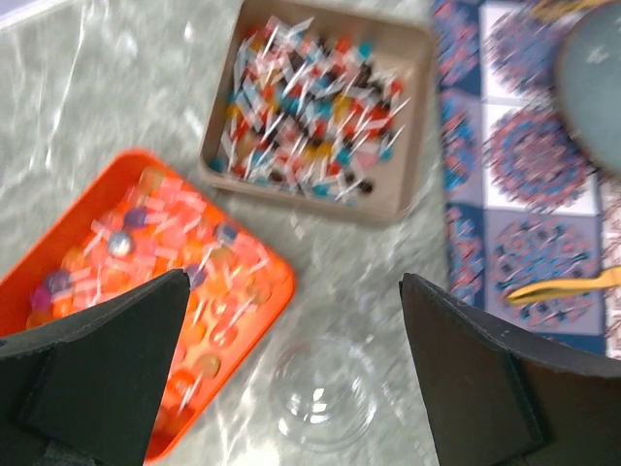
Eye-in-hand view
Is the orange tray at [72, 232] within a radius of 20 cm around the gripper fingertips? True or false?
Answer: false
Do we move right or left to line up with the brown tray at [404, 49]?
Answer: Pretty sure it's right.
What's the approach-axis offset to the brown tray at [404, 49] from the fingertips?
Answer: 30.6 cm from the fingertips.
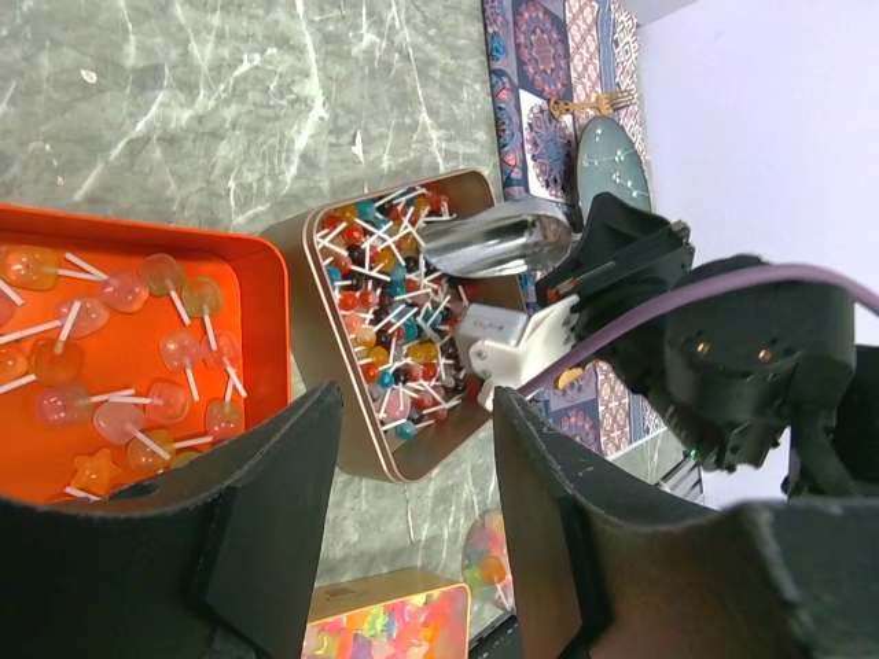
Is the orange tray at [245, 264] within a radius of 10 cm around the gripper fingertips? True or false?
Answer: false
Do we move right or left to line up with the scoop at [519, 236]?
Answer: Pretty sure it's right.
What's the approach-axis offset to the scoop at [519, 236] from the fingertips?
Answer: 23.1 cm from the fingertips.
